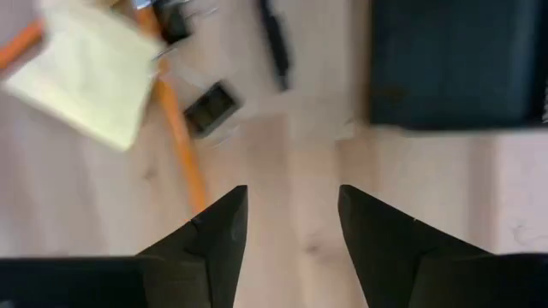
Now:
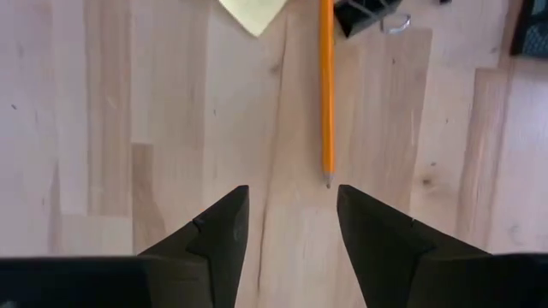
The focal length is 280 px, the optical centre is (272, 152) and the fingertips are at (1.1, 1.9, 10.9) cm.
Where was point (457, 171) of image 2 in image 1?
[340, 236]
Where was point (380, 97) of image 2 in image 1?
[249, 181]
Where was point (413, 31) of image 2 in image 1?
[265, 118]
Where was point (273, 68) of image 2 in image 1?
[146, 175]
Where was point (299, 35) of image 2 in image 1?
[164, 142]
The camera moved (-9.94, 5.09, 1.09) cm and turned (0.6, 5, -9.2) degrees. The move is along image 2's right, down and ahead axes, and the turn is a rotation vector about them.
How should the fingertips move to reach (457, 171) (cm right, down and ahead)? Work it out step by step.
Match in image 1: (340, 236)
Lens distortion: small
Corrected for the turn = (340, 236) rotated by (-0.6, -5, 9.2) degrees = (301, 246)
Parallax in x = 301 − 457 = -156 px
Pixels from centre = 301 − 272 = 29 px
Depth = (focal length × move right − pixels from centre × move ahead) / parallax = (280 × (-9.94) − 29 × 1.09) / (-156) = (-2783.2 − 31.61) / (-156) = -2814.81 / (-156) = 18.0 cm
Right of the camera ≈ 12.1 cm
Down from the camera ≈ 1.3 cm
Offset = (right, down, depth) − fingertips = (12.1, 1.3, 18.0) − (1.1, 1.9, 10.9) = (11.0, -0.6, 7.1) cm
If I closed now, would that point be between the fingertips? no
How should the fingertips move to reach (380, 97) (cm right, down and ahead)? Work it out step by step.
Match in image 1: (249, 181)
Lens distortion: small
Corrected for the turn = (249, 181) rotated by (-0.6, -5, 9.2) degrees = (220, 178)
Parallax in x = 220 − 380 = -160 px
Pixels from centre = 220 − 272 = -52 px
Depth = (focal length × move right − pixels from centre × move ahead) / parallax = (280 × (-9.94) − (-52) × 1.09) / (-160) = (-2783.2 − (-56.68)) / (-160) = -2726.52 / (-160) = 17.0 cm
Right of the camera = (x − centre x) × depth / focal length = (380 − 272) × 17.0 / 280 = 6.6 cm
Down from the camera = (y − centre y) × depth / focal length = (97 − 152) × 17.0 / 280 = -3.3 cm
Offset = (right, down, depth) − fingertips = (6.6, -3.3, 17.0) − (1.1, 1.9, 10.9) = (5.5, -5.2, 6.1) cm
If I closed now, would that point be between the fingertips? no
